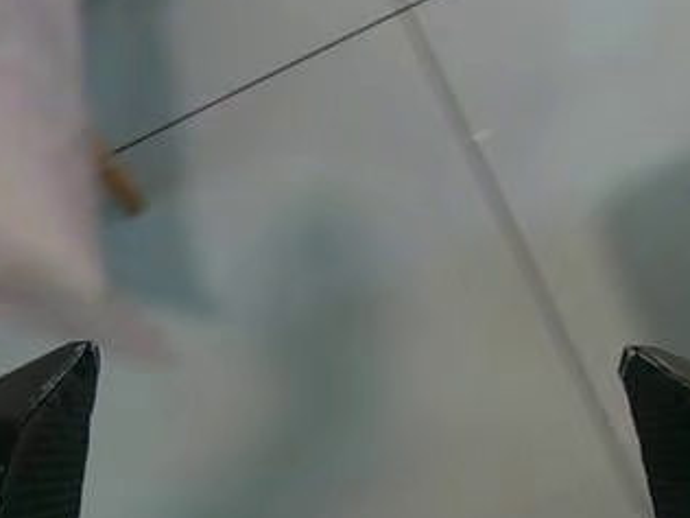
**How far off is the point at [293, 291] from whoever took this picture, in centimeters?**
82.2 centimeters

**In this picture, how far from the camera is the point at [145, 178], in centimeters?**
88.9 centimeters

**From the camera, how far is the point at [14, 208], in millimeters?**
380 millimeters

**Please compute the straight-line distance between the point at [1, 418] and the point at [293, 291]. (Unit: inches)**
29.0 inches

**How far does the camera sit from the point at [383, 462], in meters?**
0.775 meters

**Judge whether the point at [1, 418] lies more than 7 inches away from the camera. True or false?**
false

